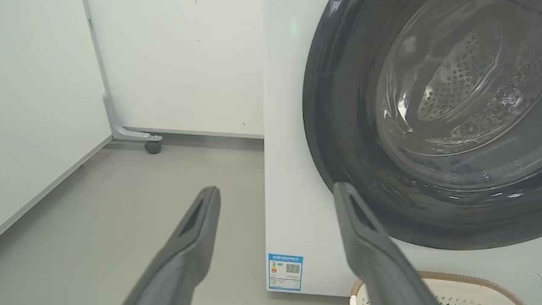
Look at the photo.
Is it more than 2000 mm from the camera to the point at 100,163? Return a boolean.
False
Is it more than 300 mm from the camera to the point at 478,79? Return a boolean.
True
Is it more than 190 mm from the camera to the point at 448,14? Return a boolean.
True
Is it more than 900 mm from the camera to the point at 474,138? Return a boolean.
False
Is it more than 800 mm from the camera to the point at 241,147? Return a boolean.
True
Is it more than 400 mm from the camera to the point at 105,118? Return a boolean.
True
